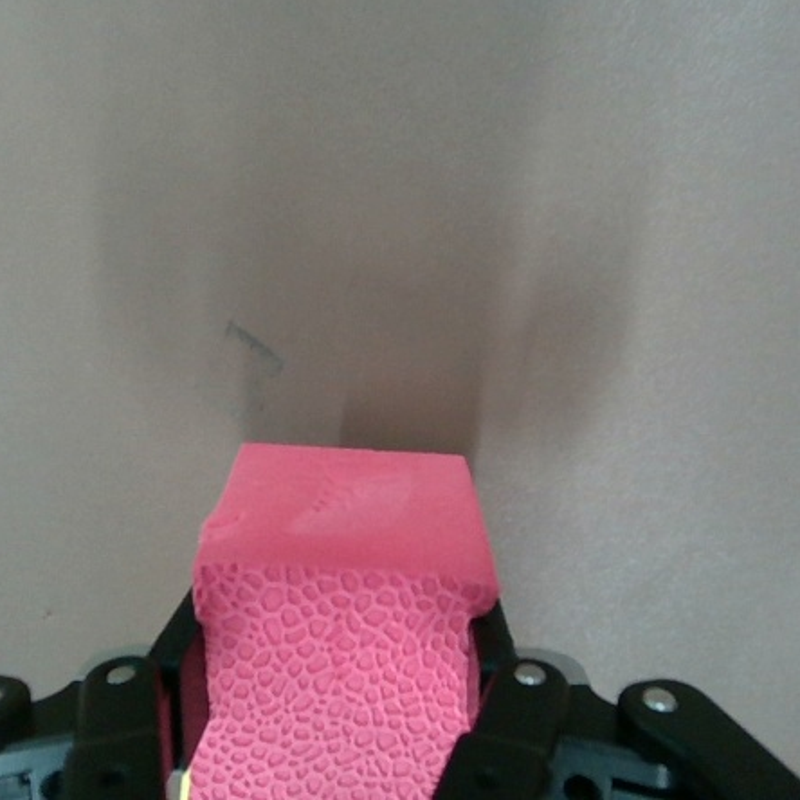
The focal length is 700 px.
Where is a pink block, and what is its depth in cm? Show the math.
Location: (343, 566)
Edges: (203, 621), (468, 626)
Apparent size = sqrt((468 - 203)^2 + (626 - 621)^2) = 265 px
Real size: about 5.1 cm
Distance = focal length * real size / apparent size = 700 * 5.1 / 265 = 13.5 cm
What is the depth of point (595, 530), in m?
0.191
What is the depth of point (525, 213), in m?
0.179
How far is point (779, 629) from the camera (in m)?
0.186
